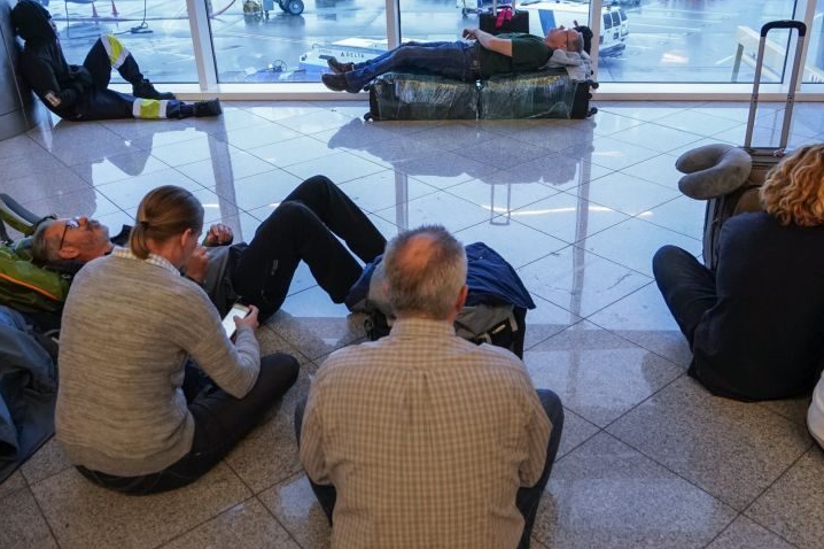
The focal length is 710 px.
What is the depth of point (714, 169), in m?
2.701
